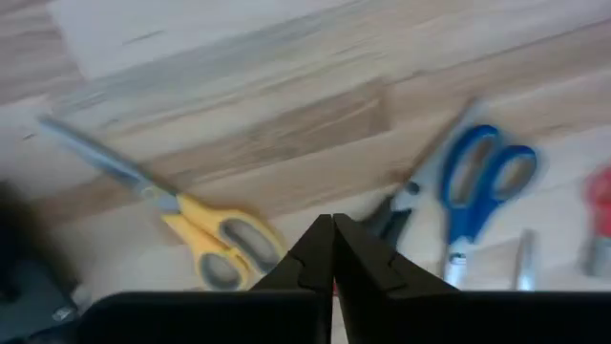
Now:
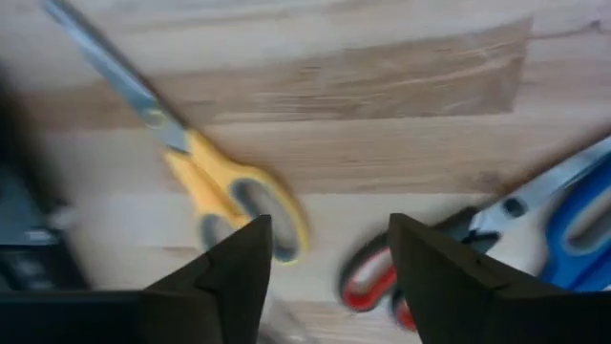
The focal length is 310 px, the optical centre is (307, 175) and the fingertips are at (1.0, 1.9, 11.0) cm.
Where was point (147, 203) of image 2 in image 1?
[150, 260]
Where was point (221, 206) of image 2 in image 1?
[212, 245]
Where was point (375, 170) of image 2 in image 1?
[319, 187]
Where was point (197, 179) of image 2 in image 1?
[190, 230]
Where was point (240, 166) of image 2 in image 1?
[222, 211]
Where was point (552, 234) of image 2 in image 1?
[444, 198]
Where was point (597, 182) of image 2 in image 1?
[455, 160]
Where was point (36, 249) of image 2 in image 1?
[59, 329]
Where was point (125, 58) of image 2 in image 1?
[120, 155]
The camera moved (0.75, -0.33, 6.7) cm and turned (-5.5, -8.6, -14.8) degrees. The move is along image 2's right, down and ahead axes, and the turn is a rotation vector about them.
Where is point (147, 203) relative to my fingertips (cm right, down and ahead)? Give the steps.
Match in image 1: (150, 260)
Lens distortion: small
Corrected for the turn = (150, 260) rotated by (5.5, 8.6, 14.8) degrees = (195, 191)
Parallax in x = 195 - 147 = 48 px
Pixels from centre = 195 - 307 = -112 px
Depth = (focal length * move right - pixels from centre * move ahead) / parallax = (310 * 0.75 - (-112) * 6.7) / 48 = (232.5 - (-750.4)) / 48 = 982.9 / 48 = 20.5 cm
Right of the camera = (x - centre x) * depth / focal length = (147 - 307) * 20.5 / 310 = -10.6 cm
Down from the camera = (y - centre y) * depth / focal length = (203 - 175) * 20.5 / 310 = 1.9 cm
From the fingertips = (right, down, depth) - fingertips = (-10.6, 1.9, 20.5) - (1.0, 1.9, 11.0) = (-11.6, 0.0, 9.5) cm
Would closing now pinch that exact spot? no
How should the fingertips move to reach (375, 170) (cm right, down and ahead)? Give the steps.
Match in image 1: (319, 187)
Lens distortion: small
Corrected for the turn = (319, 187) rotated by (5.5, 8.6, 14.8) degrees = (366, 166)
Parallax in x = 366 - 375 = -9 px, too small to triangulate
Depth ≈ 16.9 cm
Right of the camera = (x - centre x) * depth / focal length = (375 - 307) * 16.9 / 310 = 3.7 cm
Down from the camera = (y - centre y) * depth / focal length = (170 - 175) * 16.9 / 310 = -0.3 cm
From the fingertips = (right, down, depth) - fingertips = (3.7, -0.3, 16.9) - (1.0, 1.9, 11.0) = (2.7, -2.2, 5.9) cm
Would closing now pinch that exact spot? no
